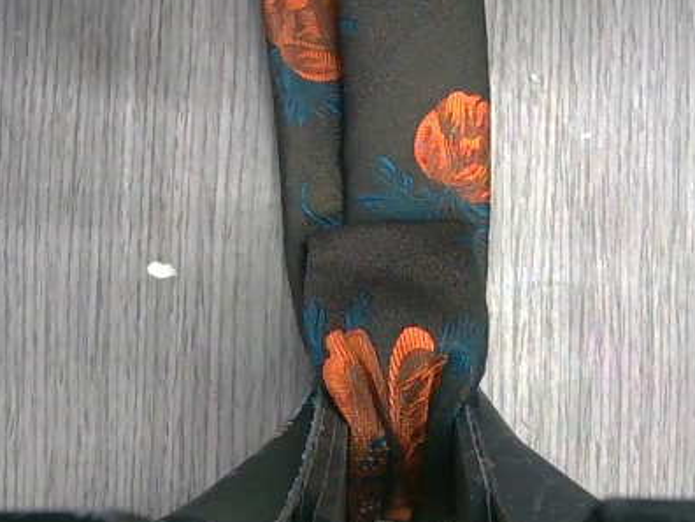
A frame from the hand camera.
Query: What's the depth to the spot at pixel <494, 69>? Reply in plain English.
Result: Approximately 16 cm.
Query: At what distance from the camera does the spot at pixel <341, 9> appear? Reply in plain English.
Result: Looks like 15 cm.
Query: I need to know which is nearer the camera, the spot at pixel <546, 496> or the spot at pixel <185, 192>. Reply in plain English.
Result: The closer one is the spot at pixel <546, 496>.
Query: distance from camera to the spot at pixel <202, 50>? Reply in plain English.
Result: Somewhere near 16 cm.
